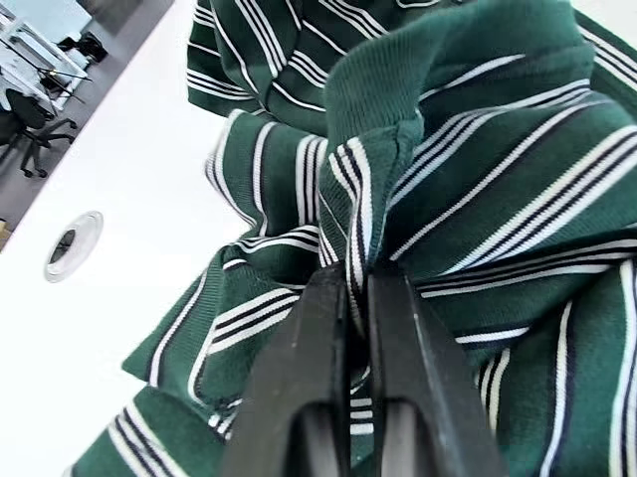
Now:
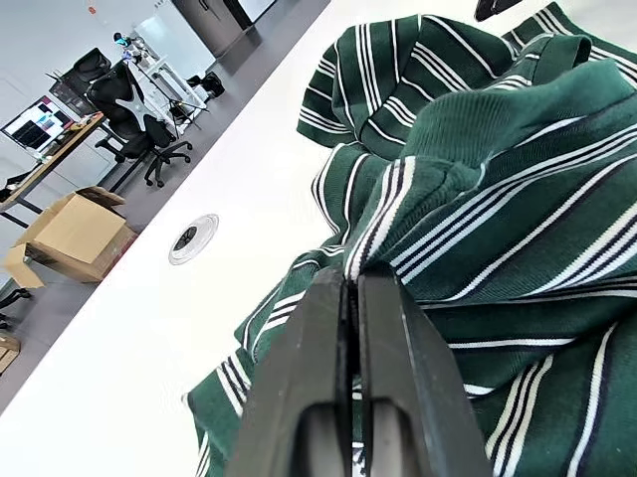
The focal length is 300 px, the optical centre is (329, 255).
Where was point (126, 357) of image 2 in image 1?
[8, 407]
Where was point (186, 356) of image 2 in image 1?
[80, 398]
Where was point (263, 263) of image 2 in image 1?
[163, 269]
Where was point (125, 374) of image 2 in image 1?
[10, 429]
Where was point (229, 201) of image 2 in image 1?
[113, 193]
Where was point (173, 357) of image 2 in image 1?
[64, 401]
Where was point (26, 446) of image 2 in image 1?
out of view
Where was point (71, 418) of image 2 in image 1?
out of view
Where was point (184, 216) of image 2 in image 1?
[58, 217]
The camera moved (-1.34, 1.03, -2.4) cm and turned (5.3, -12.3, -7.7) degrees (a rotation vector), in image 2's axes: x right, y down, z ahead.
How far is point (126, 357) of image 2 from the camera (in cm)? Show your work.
Match in image 1: (8, 407)
Lens distortion: too large to triangulate
Estimated depth ≈ 26.2 cm
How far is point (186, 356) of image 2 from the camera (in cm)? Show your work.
Match in image 1: (80, 398)
Lens distortion: small
Corrected for the turn = (80, 398) rotated by (-5.3, 12.3, 7.7) degrees = (150, 382)
Shift in x = 150 - 186 = -36 px
Pixels from centre = 150 - 329 = -179 px
Depth = (focal length · move right - pixels from centre · move ahead) / shift = (300 · (-1.34) - (-179) · (-2.4)) / (-36) = (-402 - 429.6) / (-36) = -831.6 / (-36) = 23.1 cm
